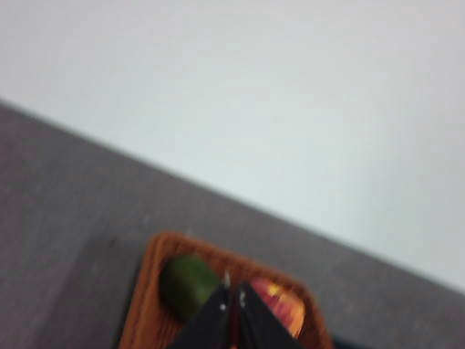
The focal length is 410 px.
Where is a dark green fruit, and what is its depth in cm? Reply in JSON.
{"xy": [189, 285], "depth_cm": 39.7}
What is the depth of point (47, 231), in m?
0.460
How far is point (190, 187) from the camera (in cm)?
74.1
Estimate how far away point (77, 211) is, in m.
0.520
